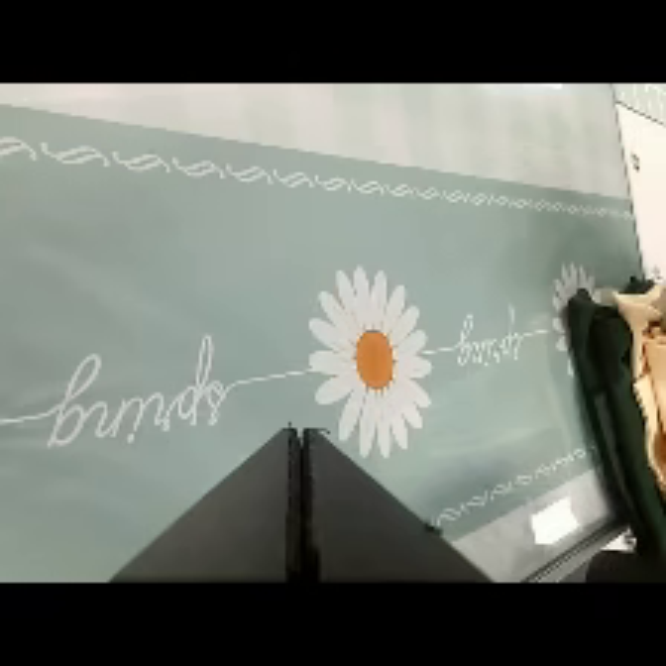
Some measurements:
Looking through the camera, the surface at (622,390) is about 25.9 in away.
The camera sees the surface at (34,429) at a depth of 11.7 in.
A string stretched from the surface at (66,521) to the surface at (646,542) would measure 22.1 in.
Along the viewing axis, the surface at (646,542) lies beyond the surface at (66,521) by 14.2 in.
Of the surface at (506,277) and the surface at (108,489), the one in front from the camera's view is the surface at (108,489).
